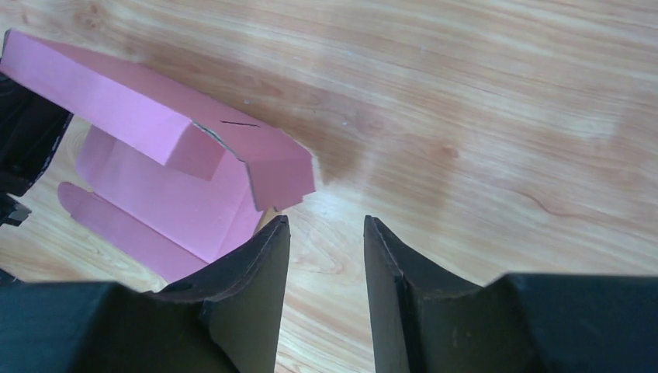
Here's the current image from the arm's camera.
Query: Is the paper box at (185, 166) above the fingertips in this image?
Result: Yes.
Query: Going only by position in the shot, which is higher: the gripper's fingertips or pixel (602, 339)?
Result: The gripper's fingertips are higher in the shot.
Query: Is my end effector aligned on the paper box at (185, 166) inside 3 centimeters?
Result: No
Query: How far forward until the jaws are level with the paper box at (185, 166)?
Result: The paper box at (185, 166) is 2.6 centimeters ahead.
